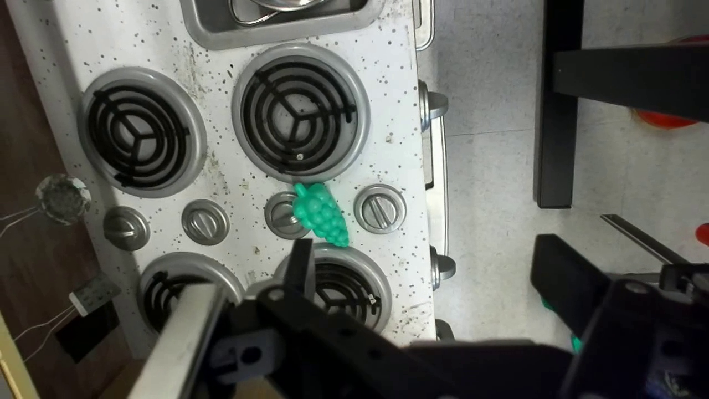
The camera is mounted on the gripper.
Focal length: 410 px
[INFO] depth at pixel x=324, y=172: 406 mm
[INFO] measured depth of pixel x=468, y=229: 1070 mm
[INFO] pixel x=255, y=206 depth estimate: 436 mm
[INFO] sensor-to-pixel x=678, y=251 distance: 1013 mm
